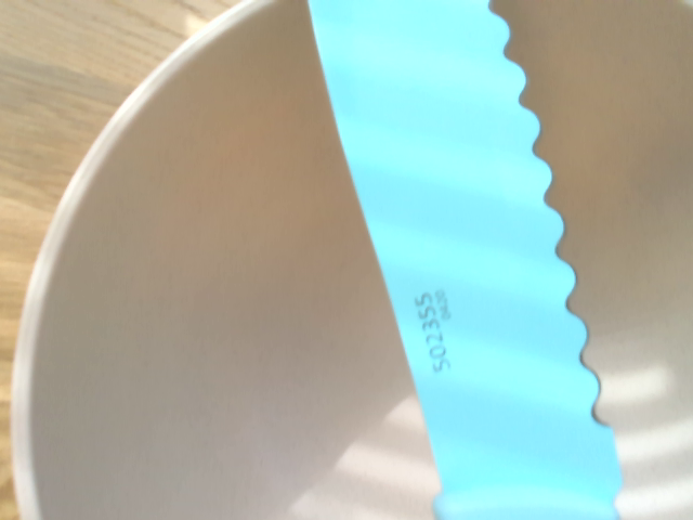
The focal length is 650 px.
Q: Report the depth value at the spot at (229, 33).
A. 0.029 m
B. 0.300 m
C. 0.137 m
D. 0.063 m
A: C.
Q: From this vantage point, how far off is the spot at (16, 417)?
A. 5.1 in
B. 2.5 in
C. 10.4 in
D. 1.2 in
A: A.
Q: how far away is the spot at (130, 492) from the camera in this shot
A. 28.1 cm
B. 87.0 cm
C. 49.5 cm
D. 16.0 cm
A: D.
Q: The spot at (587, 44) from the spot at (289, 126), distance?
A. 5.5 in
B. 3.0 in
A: B.
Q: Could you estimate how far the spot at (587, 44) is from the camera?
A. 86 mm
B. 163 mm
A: B.
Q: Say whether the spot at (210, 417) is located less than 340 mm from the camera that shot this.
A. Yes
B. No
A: A.
